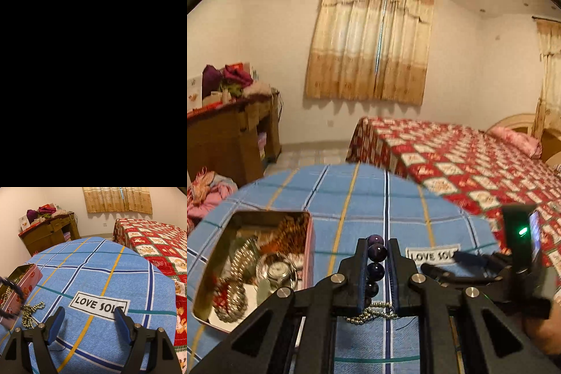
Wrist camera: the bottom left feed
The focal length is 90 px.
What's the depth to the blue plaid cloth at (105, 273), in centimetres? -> around 17.9 cm
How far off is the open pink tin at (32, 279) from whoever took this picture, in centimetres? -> around 20.3 cm
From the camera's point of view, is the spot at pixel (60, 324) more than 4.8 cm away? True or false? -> true
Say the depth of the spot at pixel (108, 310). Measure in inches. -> around 4.8 in
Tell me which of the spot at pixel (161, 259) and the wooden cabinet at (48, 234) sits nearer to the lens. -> the spot at pixel (161, 259)
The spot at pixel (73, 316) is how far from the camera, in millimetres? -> around 131 mm
